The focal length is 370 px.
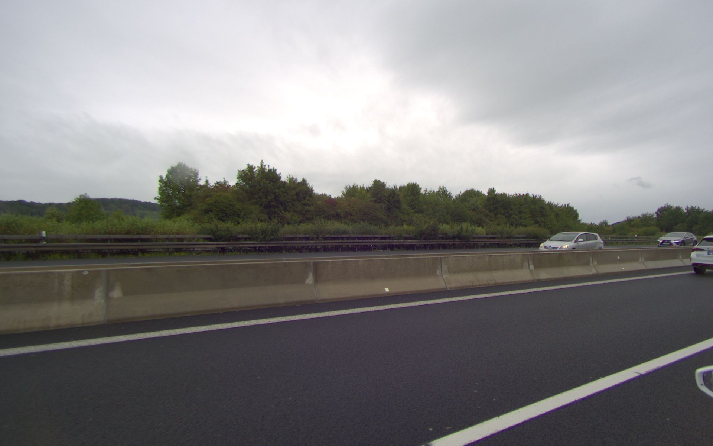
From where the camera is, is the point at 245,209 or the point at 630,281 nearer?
the point at 630,281

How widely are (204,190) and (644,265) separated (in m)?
45.0

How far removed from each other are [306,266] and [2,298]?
179 inches

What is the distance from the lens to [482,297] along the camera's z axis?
7.83m

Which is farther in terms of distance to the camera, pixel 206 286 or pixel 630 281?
pixel 630 281

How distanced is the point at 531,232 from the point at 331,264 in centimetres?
3291

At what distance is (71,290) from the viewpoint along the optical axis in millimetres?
5503

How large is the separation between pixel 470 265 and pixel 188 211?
44.3 meters

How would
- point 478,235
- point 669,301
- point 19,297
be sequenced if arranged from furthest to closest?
point 478,235
point 669,301
point 19,297

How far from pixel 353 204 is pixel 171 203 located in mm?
25383

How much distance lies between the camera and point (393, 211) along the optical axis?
6172 cm

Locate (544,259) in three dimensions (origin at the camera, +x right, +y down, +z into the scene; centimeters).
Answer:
(585, 102, 1152)

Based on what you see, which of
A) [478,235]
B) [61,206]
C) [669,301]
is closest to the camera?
[669,301]

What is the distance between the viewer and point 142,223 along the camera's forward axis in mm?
19531

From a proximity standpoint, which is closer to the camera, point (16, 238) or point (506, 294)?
point (506, 294)

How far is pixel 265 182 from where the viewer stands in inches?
1885

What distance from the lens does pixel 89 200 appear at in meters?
39.9

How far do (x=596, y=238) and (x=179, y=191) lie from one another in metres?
49.5

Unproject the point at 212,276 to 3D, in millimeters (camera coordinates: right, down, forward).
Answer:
(-2620, 869, 6531)

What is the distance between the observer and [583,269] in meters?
12.4

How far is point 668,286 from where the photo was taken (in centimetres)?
947

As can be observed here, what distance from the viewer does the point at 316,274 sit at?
754 cm

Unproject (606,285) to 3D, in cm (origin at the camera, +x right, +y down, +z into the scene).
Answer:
(655, 152, 967)
